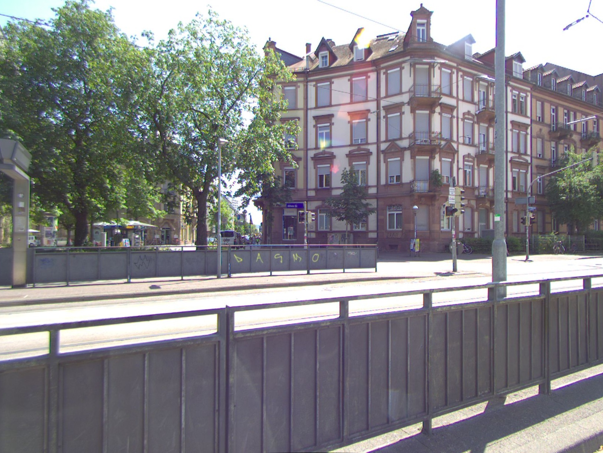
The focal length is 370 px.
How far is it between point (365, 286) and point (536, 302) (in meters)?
4.07

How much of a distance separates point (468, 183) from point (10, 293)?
105ft

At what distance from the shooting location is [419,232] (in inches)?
1175

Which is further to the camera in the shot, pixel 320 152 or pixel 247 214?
pixel 320 152

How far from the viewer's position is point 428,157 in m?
30.0

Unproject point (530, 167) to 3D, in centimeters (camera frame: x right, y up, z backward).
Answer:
(2304, 573, -3656)

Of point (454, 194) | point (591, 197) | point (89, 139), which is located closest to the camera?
point (454, 194)

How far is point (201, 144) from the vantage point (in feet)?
68.6

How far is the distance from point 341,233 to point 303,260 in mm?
19729

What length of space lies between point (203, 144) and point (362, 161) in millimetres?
15541

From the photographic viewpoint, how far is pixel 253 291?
9.62 meters

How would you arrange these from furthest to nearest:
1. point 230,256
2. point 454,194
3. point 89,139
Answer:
point 89,139 > point 454,194 > point 230,256

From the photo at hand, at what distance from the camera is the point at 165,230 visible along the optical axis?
66.4m

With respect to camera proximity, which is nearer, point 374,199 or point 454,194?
point 454,194

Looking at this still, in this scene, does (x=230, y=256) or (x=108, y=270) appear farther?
(x=230, y=256)

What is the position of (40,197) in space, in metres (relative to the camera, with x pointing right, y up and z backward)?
(-13.20, 1.41, -19.28)

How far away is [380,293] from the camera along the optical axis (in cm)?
906

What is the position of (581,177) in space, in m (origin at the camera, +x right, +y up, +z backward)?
(24.90, 4.19, -32.09)

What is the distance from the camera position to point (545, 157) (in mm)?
37869

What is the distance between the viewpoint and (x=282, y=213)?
115 feet

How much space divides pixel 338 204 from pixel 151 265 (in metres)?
19.8

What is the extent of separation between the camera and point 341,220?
108 feet

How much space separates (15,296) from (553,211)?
41100mm
